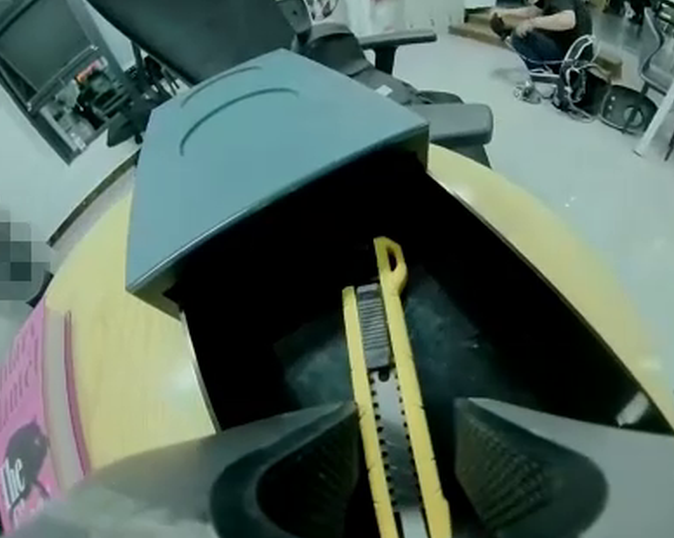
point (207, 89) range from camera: 20 cm
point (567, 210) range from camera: 84 cm
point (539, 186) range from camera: 93 cm
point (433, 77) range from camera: 157 cm
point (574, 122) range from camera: 106 cm
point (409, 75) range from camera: 165 cm
